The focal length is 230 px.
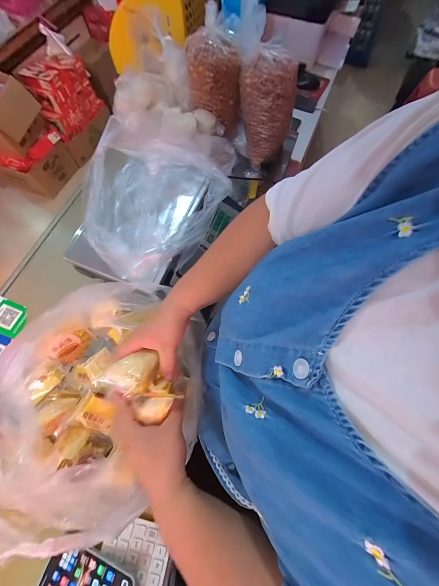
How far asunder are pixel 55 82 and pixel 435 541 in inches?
95.48

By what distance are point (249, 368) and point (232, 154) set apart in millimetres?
663

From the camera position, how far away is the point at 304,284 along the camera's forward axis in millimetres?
210

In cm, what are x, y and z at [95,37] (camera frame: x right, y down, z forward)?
(-94.2, -194.1, 172.7)

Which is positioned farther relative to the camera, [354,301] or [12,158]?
[12,158]

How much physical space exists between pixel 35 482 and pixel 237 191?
0.902 meters

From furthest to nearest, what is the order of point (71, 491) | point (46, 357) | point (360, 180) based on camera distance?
point (46, 357) > point (71, 491) > point (360, 180)

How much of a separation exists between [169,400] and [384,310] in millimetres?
284

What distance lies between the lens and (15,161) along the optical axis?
1.544 m

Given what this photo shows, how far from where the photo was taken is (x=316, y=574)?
0.505ft

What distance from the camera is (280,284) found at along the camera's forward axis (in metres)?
0.237

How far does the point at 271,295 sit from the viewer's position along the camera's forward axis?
0.236 meters

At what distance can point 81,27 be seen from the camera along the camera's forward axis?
168.0cm

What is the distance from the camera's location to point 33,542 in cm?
29.4

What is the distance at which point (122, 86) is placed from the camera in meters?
0.656

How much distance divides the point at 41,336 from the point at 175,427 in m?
0.339

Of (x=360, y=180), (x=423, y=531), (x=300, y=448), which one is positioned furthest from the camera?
(x=360, y=180)

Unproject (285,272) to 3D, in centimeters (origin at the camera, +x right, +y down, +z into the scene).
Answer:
(7.0, -2.2, 24.0)

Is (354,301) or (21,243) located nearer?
(354,301)

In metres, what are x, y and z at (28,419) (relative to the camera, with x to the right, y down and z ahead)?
(-0.352, 0.233, 0.417)

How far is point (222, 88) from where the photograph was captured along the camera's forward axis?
623 millimetres

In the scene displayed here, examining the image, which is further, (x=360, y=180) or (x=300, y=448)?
(x=360, y=180)

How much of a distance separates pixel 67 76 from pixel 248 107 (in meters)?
1.732
